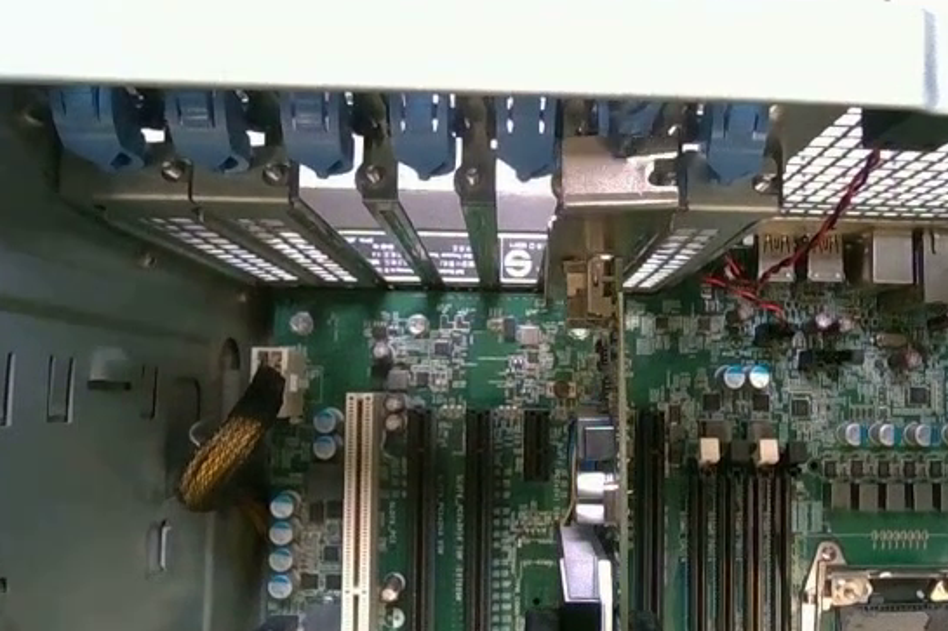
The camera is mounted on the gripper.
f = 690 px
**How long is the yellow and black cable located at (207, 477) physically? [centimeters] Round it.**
Roughly 4 centimeters.

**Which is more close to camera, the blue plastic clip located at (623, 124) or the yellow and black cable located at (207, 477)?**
The blue plastic clip.

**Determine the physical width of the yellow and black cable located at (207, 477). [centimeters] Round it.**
Roughly 1 centimeter.

